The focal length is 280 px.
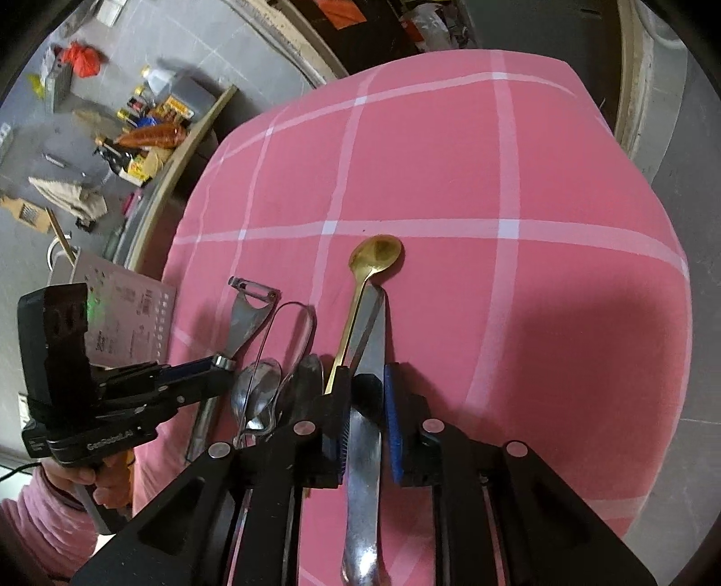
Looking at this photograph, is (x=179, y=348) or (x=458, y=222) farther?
(x=179, y=348)

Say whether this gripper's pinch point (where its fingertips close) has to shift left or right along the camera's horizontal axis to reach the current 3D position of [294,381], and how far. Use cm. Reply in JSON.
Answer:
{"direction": "left", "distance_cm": 3.5}

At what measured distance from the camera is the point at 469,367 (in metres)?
0.10

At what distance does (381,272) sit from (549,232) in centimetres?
7.7

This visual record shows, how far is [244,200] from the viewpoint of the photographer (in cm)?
20.9

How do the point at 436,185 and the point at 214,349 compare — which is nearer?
the point at 436,185

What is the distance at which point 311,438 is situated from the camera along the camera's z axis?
0.07m

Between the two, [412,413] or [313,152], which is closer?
[412,413]

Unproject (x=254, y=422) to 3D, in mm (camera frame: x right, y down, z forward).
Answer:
(-60, 66, 136)

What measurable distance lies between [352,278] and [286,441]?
8.5 centimetres

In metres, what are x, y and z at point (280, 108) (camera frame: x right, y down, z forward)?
(-0.081, -0.194, 0.218)

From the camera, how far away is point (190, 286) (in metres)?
0.24

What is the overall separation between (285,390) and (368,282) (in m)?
0.07

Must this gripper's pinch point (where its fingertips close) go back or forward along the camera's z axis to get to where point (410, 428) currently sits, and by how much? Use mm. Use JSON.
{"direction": "back", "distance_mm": 51}

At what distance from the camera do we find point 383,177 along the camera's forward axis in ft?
0.45

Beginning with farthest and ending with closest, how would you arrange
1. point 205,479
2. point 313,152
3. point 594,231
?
point 313,152 → point 594,231 → point 205,479

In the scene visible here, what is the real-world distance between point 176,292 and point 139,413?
0.18 metres

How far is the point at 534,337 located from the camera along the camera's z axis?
8.5cm

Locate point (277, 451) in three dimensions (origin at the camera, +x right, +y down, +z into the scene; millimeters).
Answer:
(-24, 41, 67)

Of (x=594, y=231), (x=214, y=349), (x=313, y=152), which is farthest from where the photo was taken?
(x=214, y=349)

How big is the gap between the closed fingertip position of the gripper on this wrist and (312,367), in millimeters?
26

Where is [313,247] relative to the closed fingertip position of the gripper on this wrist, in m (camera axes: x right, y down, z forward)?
(-0.029, -0.069, 0.027)

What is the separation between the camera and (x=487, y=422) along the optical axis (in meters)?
0.09

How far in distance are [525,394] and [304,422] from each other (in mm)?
76

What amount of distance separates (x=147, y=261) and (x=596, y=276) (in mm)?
695

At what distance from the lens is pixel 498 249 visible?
0.326 ft

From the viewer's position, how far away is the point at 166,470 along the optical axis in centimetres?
19.0
